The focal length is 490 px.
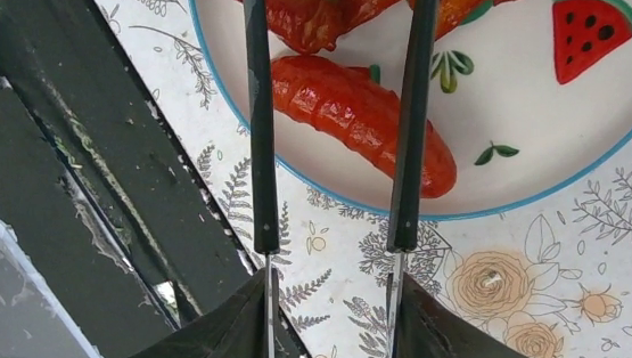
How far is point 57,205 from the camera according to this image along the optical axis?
10.83 inches

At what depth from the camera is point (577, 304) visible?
24.0cm

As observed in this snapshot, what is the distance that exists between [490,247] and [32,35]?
0.251 metres

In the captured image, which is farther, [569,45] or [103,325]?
[103,325]

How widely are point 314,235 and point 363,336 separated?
65mm

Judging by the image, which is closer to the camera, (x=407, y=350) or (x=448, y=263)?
(x=407, y=350)

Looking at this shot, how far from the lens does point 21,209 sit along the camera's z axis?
280mm

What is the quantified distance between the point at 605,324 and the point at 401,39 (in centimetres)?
17.6

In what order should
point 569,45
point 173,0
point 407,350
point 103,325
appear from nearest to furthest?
point 407,350
point 569,45
point 173,0
point 103,325

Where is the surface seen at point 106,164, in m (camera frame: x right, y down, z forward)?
(-0.111, -0.007, 0.267)

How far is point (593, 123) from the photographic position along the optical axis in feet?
0.671

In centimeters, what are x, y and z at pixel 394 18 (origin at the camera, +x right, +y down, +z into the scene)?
(3.4, -6.8, 21.4)

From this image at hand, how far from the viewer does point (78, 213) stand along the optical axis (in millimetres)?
274

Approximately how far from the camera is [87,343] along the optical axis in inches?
11.78

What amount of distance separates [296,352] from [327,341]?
0.020 metres

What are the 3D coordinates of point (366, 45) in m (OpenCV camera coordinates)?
(0.022, -0.058, 0.219)

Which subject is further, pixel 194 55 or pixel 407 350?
pixel 194 55

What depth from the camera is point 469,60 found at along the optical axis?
213 mm

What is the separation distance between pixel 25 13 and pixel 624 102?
0.913ft

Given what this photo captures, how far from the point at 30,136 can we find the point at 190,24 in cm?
10.8

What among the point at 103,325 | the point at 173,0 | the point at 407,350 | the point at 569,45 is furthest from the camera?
the point at 103,325

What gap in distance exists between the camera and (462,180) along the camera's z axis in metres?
0.222

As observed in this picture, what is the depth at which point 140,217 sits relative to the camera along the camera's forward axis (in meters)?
0.272
